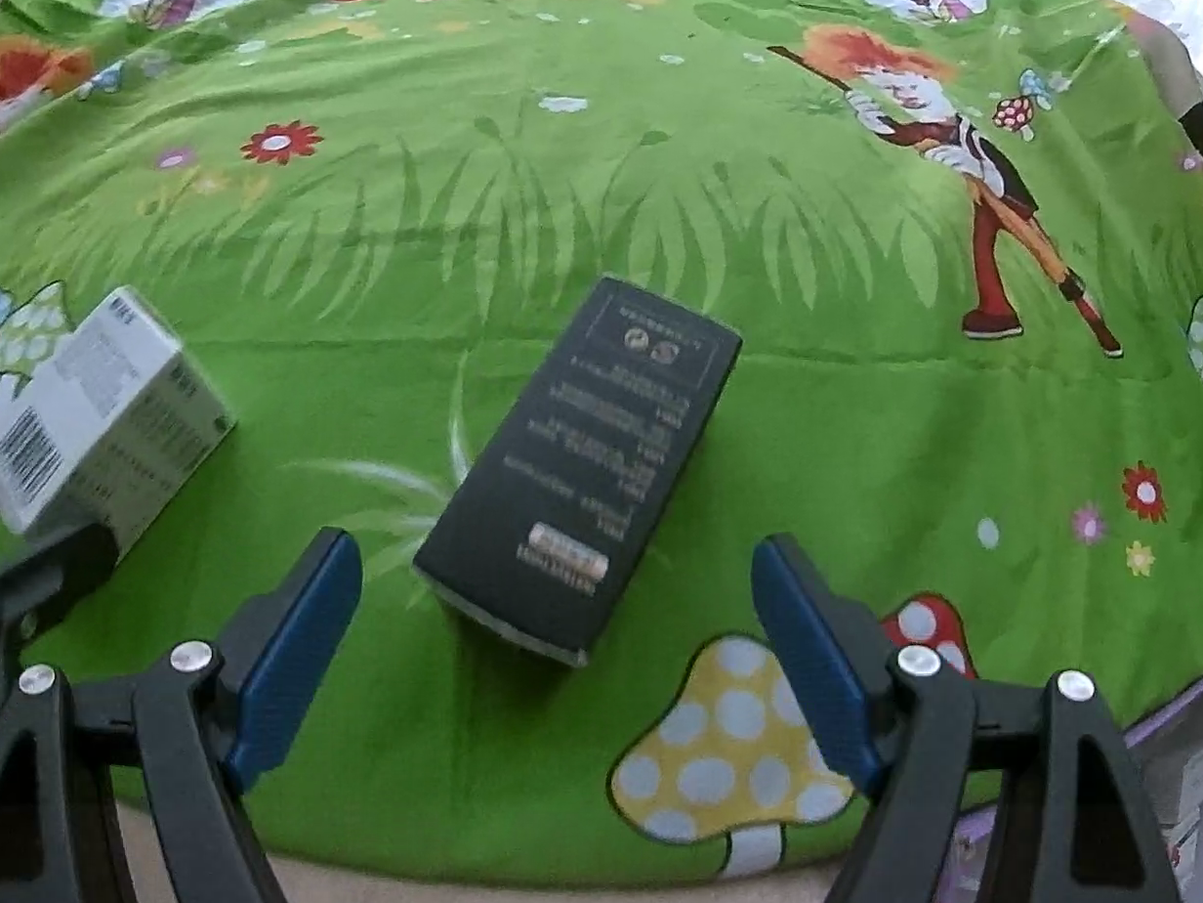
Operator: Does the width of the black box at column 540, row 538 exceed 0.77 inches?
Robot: yes
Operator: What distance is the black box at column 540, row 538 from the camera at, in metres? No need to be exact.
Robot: 0.11 metres
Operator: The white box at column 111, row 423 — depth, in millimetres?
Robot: 117 millimetres
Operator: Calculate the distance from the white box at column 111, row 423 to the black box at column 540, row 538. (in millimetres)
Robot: 107 millimetres
